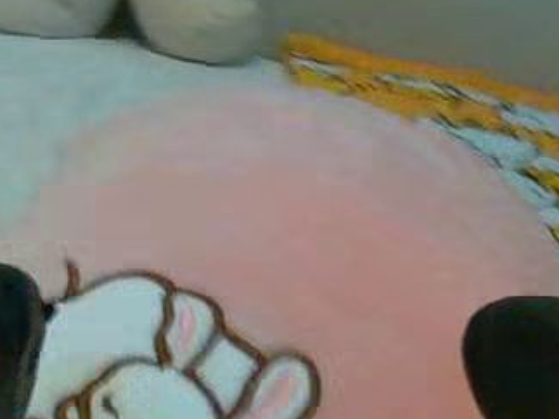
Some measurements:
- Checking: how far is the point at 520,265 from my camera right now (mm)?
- About 242 mm from the camera.
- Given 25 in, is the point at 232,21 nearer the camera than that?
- no
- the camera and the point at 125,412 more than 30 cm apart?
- no
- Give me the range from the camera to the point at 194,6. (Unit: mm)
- Estimated at 1075 mm.
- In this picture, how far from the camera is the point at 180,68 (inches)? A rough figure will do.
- Its depth is about 41 in.
